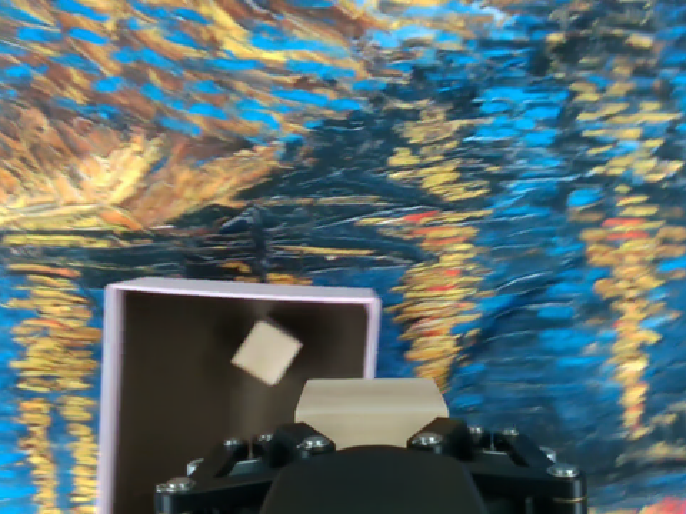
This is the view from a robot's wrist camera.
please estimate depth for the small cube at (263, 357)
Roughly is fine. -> Maybe 40 cm.
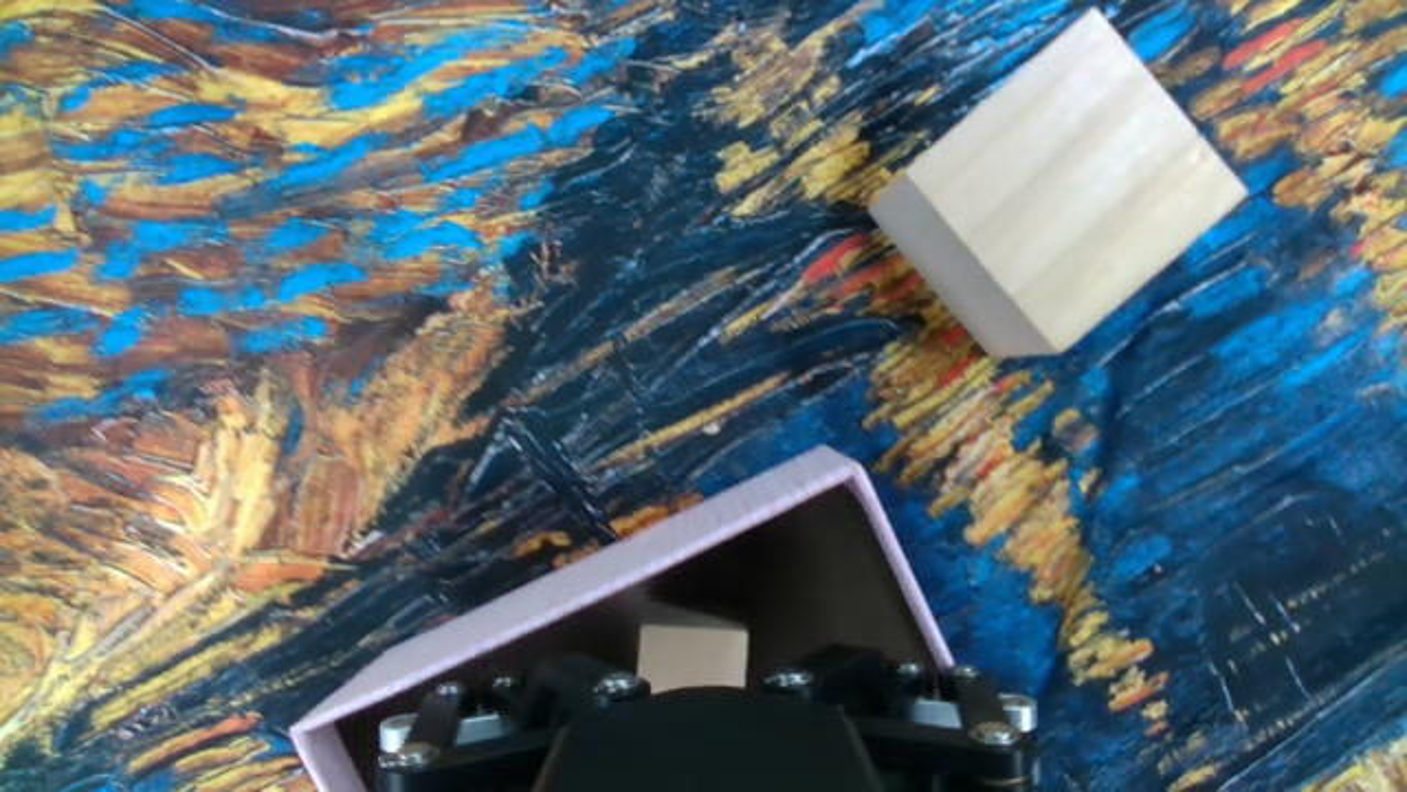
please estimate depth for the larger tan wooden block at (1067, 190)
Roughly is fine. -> Maybe 24 cm.
